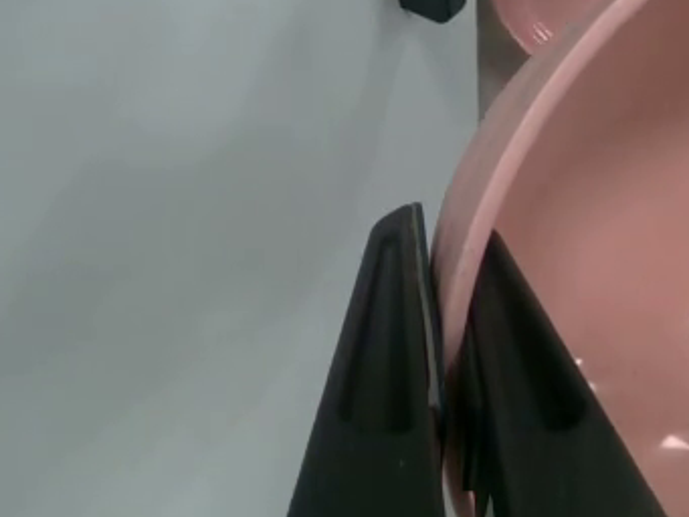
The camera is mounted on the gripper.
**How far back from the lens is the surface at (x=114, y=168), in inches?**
Approximately 7 in.

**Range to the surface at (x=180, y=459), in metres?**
Around 0.28 m.

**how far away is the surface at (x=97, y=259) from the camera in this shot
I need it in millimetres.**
Somewhere near 181 mm.

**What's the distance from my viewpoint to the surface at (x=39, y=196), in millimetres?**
It's 157 mm away.

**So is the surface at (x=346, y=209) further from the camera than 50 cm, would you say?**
No

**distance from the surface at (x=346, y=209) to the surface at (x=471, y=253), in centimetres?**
18 cm

